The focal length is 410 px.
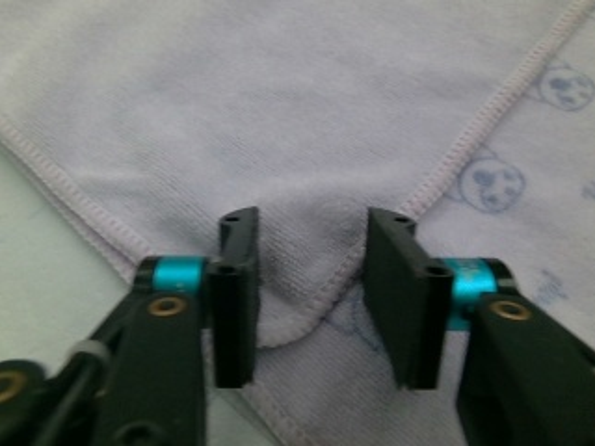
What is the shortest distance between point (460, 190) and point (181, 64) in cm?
10.6

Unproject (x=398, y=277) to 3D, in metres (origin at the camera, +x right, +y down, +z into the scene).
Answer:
(0.019, 0.010, 0.078)

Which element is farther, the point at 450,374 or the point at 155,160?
the point at 155,160

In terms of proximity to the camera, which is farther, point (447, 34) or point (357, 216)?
point (447, 34)

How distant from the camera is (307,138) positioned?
0.134 metres

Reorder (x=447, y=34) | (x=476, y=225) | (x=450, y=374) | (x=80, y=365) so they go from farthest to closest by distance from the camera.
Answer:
(x=447, y=34) → (x=476, y=225) → (x=450, y=374) → (x=80, y=365)

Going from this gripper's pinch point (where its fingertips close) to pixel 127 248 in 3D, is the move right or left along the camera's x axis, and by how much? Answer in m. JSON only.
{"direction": "left", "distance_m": 0.047}

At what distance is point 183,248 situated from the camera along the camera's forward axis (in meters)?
0.098

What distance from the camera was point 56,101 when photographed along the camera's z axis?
137mm

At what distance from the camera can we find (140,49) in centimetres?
14.7

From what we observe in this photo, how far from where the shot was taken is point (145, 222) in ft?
0.333

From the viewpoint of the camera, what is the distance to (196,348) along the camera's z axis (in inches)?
2.36

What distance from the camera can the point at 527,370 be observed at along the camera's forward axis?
59mm

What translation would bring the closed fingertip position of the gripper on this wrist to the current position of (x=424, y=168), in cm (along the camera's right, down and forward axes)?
(3.7, -2.5, 1.5)

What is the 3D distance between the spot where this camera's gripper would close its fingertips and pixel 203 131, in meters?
0.049

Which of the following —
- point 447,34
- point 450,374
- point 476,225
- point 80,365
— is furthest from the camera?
point 447,34

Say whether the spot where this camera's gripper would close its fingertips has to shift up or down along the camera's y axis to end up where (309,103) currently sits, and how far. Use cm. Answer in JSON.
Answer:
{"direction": "up", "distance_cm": 4.9}

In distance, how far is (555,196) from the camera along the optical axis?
12.7cm

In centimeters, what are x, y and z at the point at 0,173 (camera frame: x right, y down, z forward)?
(-9.9, -1.7, 12.8)

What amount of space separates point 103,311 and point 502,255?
0.370 feet

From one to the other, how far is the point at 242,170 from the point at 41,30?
0.105m

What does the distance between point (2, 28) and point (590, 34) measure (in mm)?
225

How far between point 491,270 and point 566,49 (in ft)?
0.411

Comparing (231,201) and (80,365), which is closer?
(80,365)

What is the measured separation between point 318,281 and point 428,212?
0.134ft

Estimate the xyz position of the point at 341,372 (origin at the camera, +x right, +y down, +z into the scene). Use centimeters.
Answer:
(1.1, 3.8, 10.2)

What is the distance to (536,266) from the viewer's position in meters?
0.116
